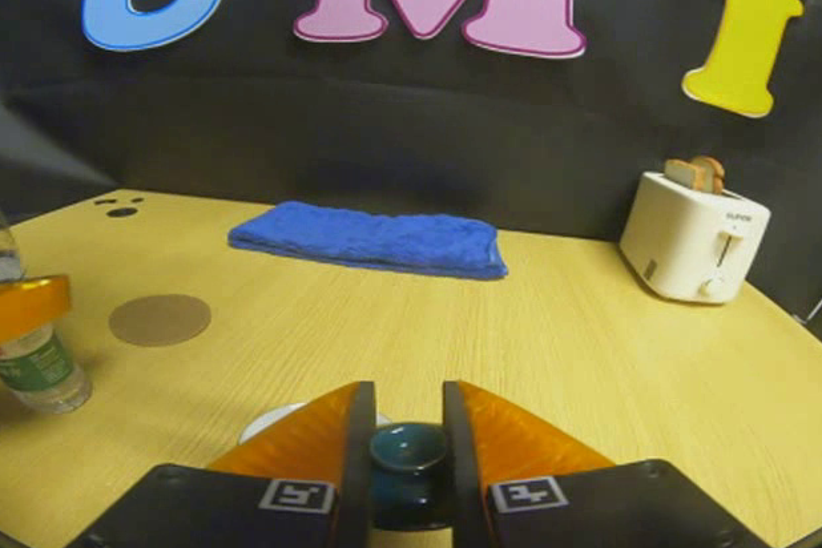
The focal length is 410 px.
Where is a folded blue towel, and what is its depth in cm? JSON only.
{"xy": [370, 240], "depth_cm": 49.7}
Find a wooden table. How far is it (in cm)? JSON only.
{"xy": [616, 369], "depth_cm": 29.7}
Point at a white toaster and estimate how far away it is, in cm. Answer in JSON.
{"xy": [693, 236], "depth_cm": 36.0}
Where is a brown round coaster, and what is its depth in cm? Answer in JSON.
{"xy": [160, 319], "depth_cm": 31.1}
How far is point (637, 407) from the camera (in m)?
0.248
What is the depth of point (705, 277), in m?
0.372
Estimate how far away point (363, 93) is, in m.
0.496
